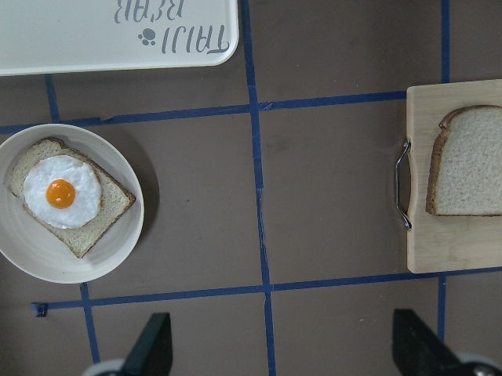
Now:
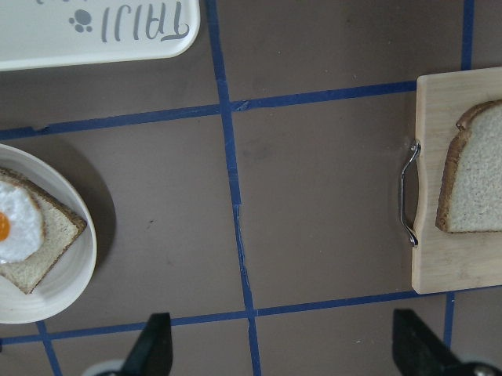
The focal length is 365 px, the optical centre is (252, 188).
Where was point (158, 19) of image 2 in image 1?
[206, 37]
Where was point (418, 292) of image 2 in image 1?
[413, 272]
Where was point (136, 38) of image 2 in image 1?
[188, 51]
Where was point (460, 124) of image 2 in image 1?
[442, 124]
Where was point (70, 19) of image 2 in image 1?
[139, 35]
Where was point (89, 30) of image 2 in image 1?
[153, 43]
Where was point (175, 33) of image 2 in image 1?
[218, 48]
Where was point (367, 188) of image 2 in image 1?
[368, 178]
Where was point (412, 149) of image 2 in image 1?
[404, 145]
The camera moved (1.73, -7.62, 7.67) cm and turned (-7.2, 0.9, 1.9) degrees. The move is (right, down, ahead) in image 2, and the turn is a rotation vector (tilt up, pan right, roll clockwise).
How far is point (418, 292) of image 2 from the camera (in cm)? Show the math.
In image 1: (413, 272)
Lens distortion: small
Corrected for the turn = (413, 272) rotated by (7.2, -0.9, -1.9) degrees = (405, 219)
Parallax in y = 219 − 292 = -73 px
Pixels from centre = 219 − 188 = 31 px
Depth = (focal length × move down − pixels from centre × move ahead) ÷ parallax = (365 × (-7.62) − 31 × 7.67) ÷ (-73) = (-2781.3 − 237.77) ÷ (-73) = -3019.07 ÷ (-73) = 41.4 cm
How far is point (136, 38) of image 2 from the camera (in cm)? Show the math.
In image 1: (188, 51)
Lens distortion: small
Corrected for the turn = (188, 51) rotated by (7.2, -0.9, -1.9) degrees = (173, -2)
Parallax in y = -2 − 38 = -40 px
Pixels from centre = -2 − 188 = -190 px
Depth = (focal length × move down − pixels from centre × move ahead) ÷ parallax = (365 × (-7.62) − (-190) × 7.67) ÷ (-40) = (-2781.3 − (-1457.3)) ÷ (-40) = -1324 ÷ (-40) = 33.1 cm
